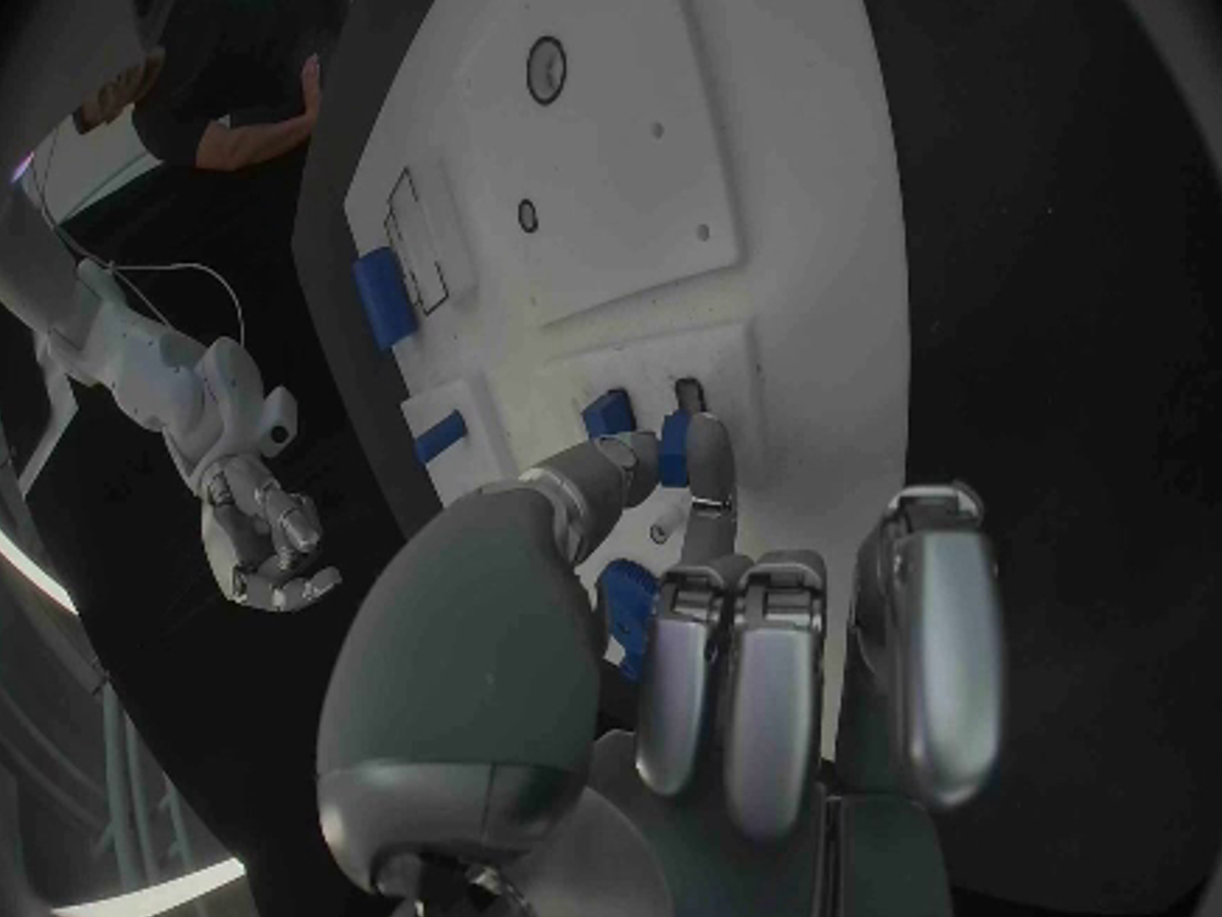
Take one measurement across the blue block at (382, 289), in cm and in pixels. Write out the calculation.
Real size ≈ 5.7 cm
Edges: (371, 254), (399, 340)
Size in the image = sqrt((399 - 371)^2 + (340 - 254)^2) = 90 px
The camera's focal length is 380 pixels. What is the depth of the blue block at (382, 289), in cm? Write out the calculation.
Distance from the camera = focal length * real size / size in the image = 380 * 5.7 / 90 = 24.1 cm
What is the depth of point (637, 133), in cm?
9.8
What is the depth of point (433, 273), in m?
0.181
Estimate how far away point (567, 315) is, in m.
0.155
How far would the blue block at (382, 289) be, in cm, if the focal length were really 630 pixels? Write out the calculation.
Distance from the camera = focal length * real size / size in the image = 630 * 5.7 / 90 = 39.9 cm
